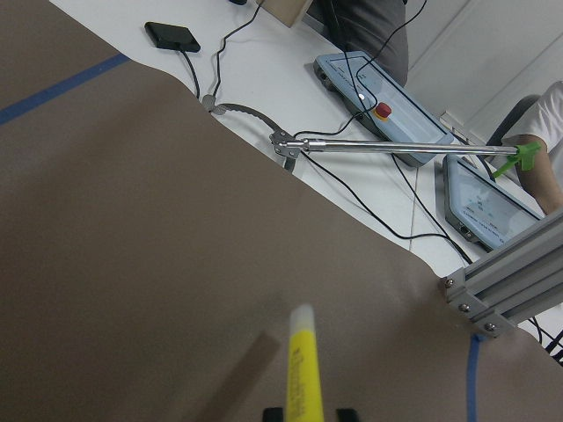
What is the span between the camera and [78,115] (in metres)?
0.294

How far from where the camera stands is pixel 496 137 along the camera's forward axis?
1.426m

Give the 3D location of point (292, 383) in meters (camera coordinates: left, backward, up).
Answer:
(-0.005, -0.194, -0.082)

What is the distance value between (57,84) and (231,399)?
0.254 m

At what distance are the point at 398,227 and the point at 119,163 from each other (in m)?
0.457

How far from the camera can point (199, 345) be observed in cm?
23.7

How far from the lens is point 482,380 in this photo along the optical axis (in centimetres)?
34.6

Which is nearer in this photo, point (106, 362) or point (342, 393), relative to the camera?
point (106, 362)

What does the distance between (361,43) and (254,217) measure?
0.878 meters

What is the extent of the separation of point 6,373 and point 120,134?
0.179 meters

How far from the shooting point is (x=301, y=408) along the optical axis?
17.1 centimetres

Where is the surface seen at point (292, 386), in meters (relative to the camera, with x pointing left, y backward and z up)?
(-0.005, -0.192, -0.082)

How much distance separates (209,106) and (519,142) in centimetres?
104.6

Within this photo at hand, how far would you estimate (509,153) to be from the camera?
890 millimetres

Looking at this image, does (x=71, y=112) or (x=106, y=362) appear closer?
(x=106, y=362)

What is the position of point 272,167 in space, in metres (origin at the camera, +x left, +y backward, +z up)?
(0.008, -0.376, 0.042)

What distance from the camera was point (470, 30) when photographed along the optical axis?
197.1 centimetres

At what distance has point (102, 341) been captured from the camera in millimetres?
211

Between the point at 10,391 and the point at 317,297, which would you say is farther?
the point at 317,297

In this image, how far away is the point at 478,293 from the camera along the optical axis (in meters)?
0.368

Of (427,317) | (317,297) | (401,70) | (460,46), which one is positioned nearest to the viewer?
(317,297)

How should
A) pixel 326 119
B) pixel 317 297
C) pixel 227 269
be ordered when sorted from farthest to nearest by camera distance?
1. pixel 326 119
2. pixel 317 297
3. pixel 227 269

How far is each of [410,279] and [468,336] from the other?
2.82 inches
